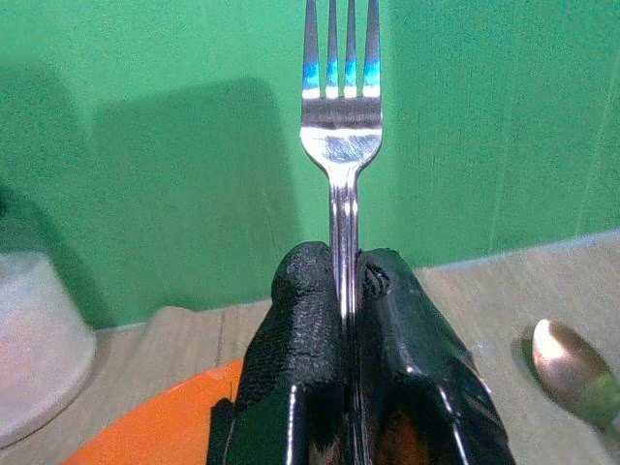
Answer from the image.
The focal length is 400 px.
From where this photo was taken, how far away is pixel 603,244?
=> 0.364 m.
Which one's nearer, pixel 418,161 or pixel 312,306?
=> Pixel 312,306.
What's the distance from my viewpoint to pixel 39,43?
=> 0.245 m.
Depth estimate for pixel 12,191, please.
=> 0.286 m.
